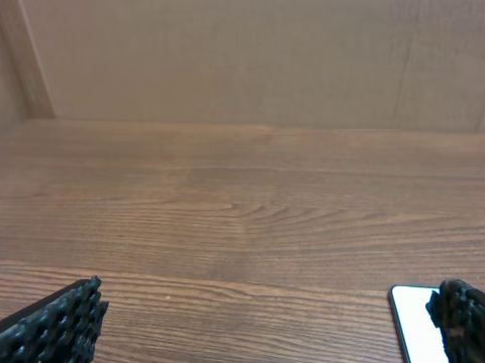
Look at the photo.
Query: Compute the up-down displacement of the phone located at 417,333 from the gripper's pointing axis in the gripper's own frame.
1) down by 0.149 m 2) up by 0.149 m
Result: 1
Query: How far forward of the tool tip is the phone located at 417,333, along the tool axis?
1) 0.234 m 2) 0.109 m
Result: 2
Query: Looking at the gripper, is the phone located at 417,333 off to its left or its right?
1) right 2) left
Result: 1
